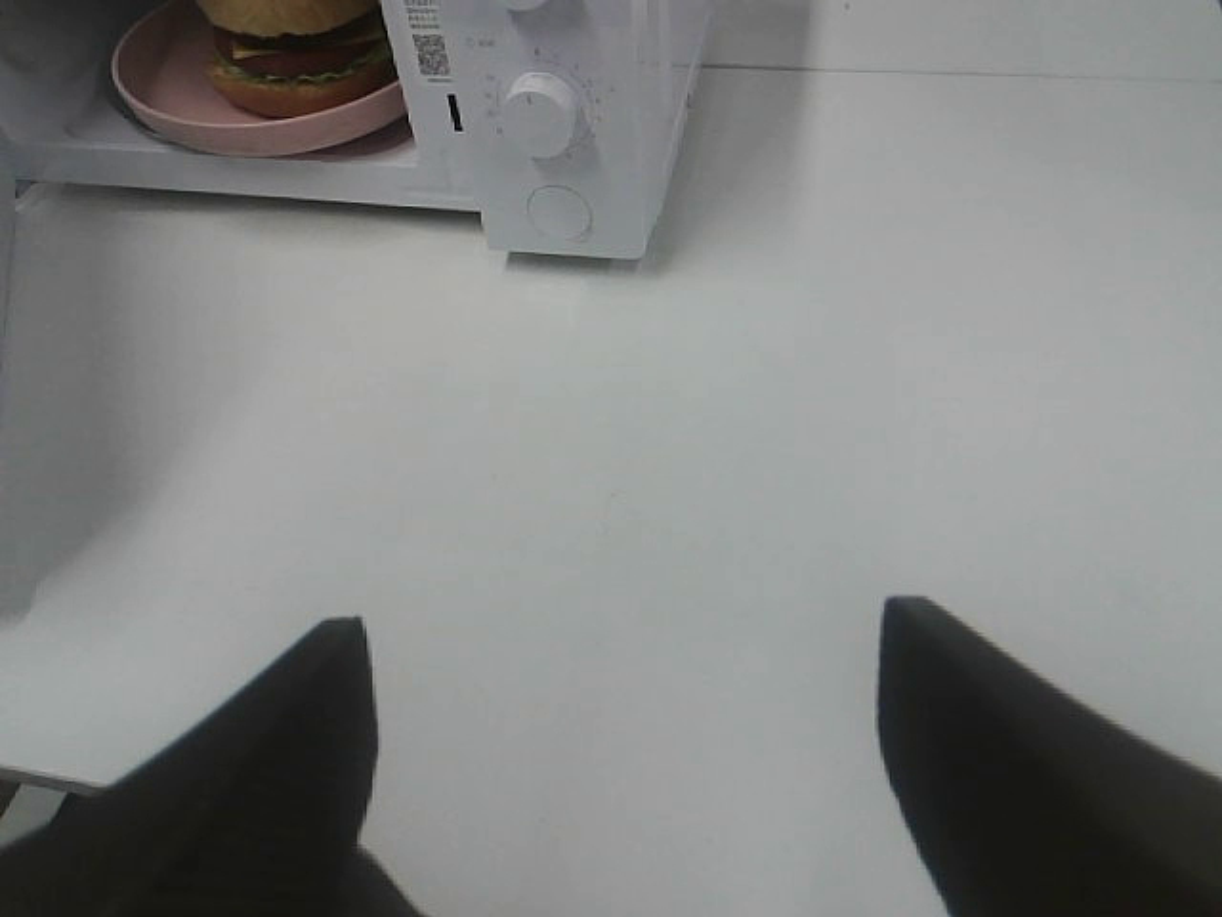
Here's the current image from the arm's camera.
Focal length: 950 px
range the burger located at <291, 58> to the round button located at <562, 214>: 7 inches.
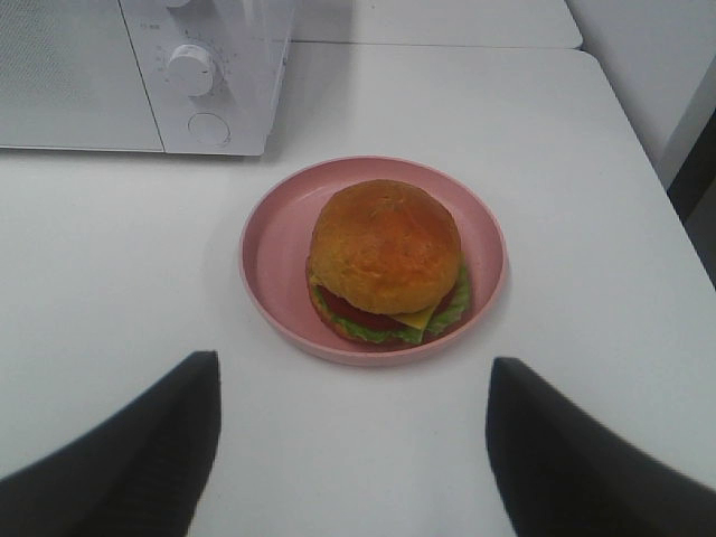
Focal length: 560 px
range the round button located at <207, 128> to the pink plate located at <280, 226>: 5 inches.
